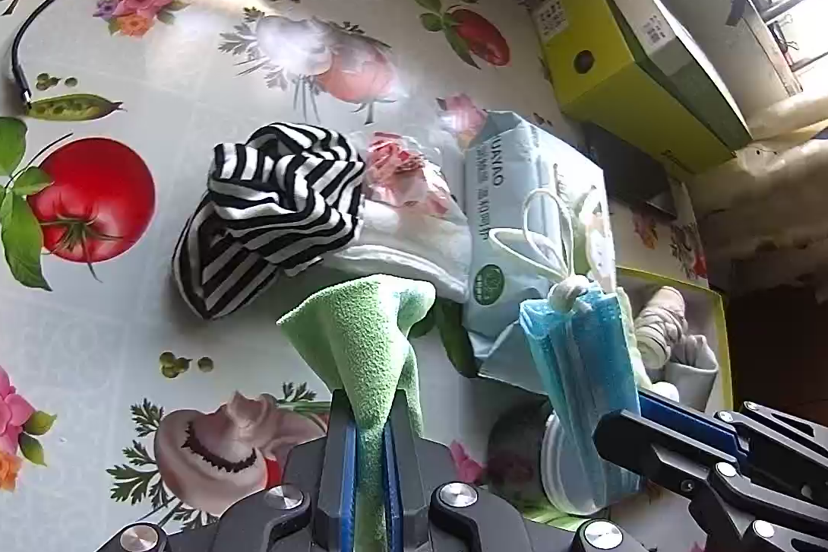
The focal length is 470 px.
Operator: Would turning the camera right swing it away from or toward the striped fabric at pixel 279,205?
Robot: Away from.
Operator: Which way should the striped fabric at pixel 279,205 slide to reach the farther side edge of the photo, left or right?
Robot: Right.
